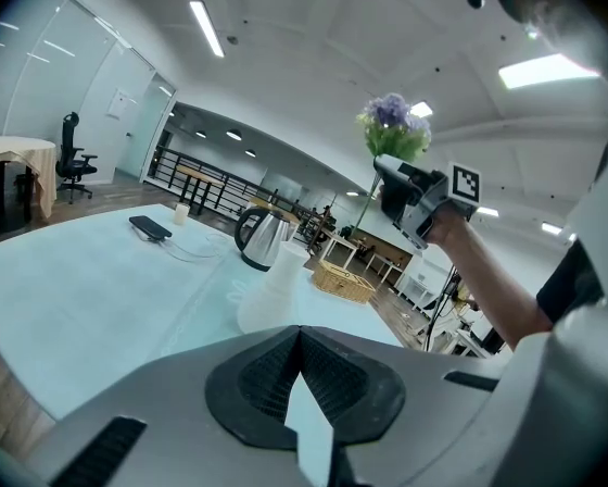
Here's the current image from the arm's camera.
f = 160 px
Let me know the depth of point (250, 284).
=> 0.46 m.
Say which is more distant from the camera: point (429, 232) or point (393, 321).
=> Point (393, 321).
Point (161, 187) and point (243, 135): which of them is farther from the lens?
=> Point (243, 135).
